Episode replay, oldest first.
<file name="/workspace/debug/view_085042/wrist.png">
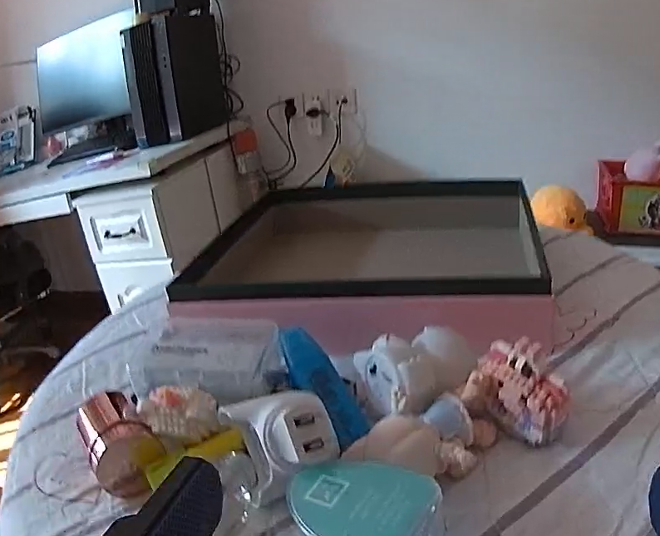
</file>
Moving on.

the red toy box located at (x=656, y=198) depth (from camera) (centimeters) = 115.2
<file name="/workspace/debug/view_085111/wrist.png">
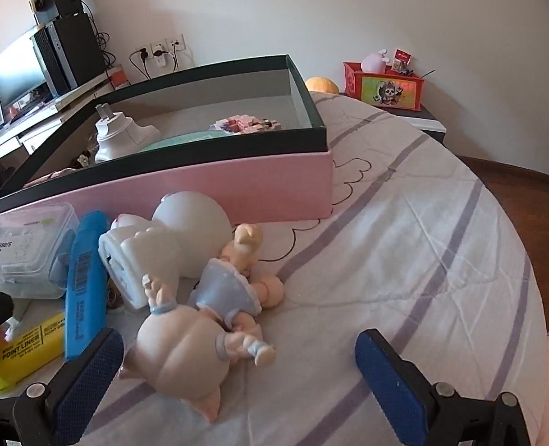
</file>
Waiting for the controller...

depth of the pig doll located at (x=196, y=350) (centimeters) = 8.8
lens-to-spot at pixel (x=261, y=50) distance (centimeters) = 112.5
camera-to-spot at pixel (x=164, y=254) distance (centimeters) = 10.7
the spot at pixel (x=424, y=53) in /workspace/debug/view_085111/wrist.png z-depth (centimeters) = 104.9
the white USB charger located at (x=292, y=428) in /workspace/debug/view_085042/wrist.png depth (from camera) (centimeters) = 23.1
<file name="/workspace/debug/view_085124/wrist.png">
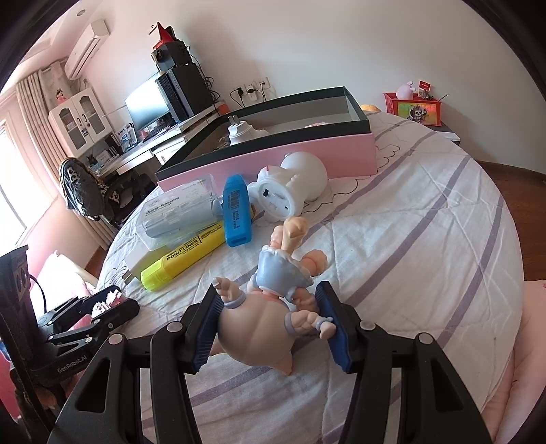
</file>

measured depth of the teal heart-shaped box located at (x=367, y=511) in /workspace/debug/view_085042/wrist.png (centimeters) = 19.6
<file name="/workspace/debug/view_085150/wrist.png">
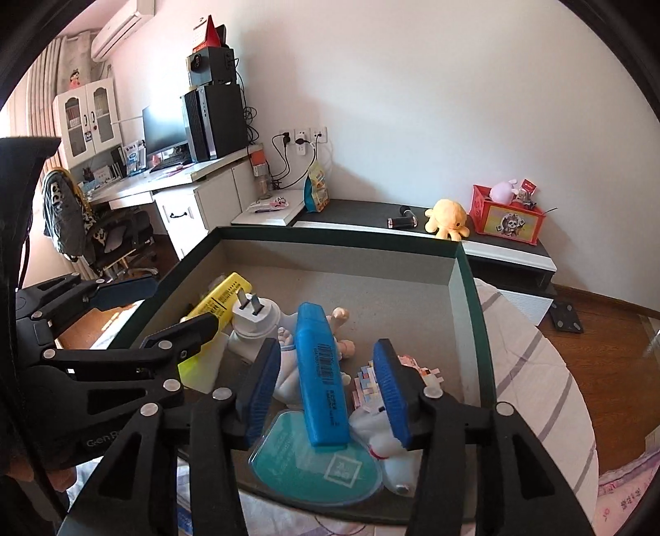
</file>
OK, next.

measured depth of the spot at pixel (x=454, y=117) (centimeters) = 85.1
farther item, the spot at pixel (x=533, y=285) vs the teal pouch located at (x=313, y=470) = spot at pixel (x=533, y=285)
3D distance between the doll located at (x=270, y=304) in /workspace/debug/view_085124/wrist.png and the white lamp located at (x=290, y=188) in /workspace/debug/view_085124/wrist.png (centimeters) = 9.2
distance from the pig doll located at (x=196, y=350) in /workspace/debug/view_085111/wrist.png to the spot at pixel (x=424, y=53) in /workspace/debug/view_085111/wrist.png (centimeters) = 154.1
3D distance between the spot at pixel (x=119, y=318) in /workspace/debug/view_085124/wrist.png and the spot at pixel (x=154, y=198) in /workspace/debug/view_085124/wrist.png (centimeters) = 13.0
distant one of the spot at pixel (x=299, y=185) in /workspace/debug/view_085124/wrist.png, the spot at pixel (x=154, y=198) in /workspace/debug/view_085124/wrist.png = spot at pixel (x=154, y=198) in /workspace/debug/view_085124/wrist.png
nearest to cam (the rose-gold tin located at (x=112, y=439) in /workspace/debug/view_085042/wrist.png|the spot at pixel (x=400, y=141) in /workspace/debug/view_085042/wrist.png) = rose-gold tin located at (x=112, y=439) in /workspace/debug/view_085042/wrist.png
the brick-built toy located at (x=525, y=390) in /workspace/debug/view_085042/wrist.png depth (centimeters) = 23.7
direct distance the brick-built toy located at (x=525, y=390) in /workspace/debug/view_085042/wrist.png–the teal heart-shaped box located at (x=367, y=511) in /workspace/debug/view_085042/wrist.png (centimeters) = 10.1
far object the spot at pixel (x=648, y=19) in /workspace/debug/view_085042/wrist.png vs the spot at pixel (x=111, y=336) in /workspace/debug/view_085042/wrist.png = spot at pixel (x=648, y=19) in /workspace/debug/view_085042/wrist.png
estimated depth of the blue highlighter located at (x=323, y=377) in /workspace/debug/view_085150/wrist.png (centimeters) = 13.6
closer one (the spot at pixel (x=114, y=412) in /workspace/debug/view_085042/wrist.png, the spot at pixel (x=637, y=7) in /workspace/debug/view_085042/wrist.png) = spot at pixel (x=114, y=412) in /workspace/debug/view_085042/wrist.png
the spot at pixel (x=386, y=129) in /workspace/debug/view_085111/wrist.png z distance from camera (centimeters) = 25.0
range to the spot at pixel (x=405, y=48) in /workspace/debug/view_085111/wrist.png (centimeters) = 105.1
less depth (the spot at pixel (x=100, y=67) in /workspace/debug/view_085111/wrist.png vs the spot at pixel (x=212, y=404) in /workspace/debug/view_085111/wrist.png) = spot at pixel (x=212, y=404) in /workspace/debug/view_085111/wrist.png
